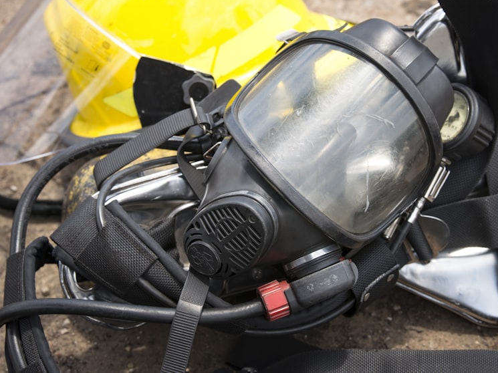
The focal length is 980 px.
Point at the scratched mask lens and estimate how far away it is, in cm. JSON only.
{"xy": [337, 134], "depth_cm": 71.5}
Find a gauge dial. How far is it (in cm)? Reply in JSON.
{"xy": [466, 124], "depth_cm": 78.2}
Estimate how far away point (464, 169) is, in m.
0.828
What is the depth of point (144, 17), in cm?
91.7
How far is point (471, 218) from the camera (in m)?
0.834
